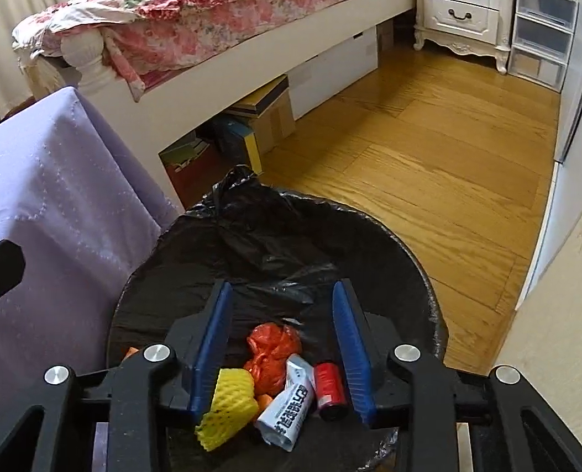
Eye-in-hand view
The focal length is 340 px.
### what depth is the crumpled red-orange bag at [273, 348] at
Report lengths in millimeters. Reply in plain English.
Along the camera's viewing axis, the crumpled red-orange bag at [273, 348] is 317 mm out.

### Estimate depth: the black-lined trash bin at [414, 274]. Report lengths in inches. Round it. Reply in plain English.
The estimated depth of the black-lined trash bin at [414, 274] from the camera is 10 in.

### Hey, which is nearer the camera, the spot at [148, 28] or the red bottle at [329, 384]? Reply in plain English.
Comparing the spot at [148, 28] and the red bottle at [329, 384], the smaller distance from the camera belongs to the red bottle at [329, 384].

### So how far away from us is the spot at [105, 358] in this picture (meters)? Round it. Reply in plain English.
The estimated depth of the spot at [105, 358] from the camera is 0.25 m.

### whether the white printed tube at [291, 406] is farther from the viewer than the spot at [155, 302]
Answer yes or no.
No.

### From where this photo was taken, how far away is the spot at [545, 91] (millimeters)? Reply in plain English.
The range from the camera to the spot at [545, 91] is 1208 mm.

